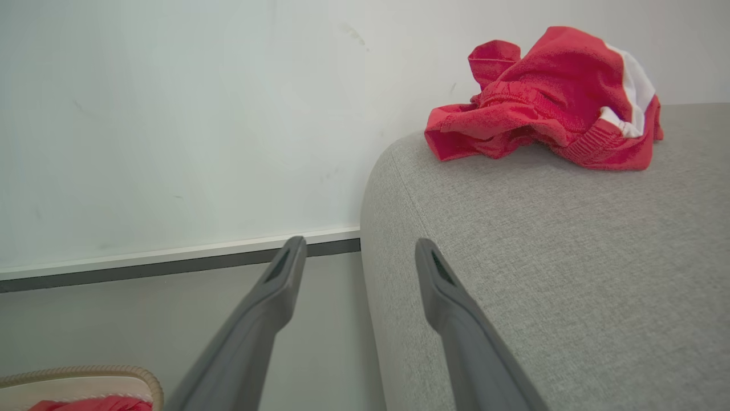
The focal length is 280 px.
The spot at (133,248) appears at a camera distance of 568 mm.
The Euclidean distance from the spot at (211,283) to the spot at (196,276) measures 47 mm.
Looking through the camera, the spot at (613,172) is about 204 mm away.
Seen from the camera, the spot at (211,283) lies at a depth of 597 mm.
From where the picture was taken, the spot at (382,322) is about 249 mm away.
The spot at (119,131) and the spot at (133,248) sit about 258 mm from each other.
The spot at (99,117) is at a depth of 410 mm.
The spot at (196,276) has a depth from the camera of 613 mm.
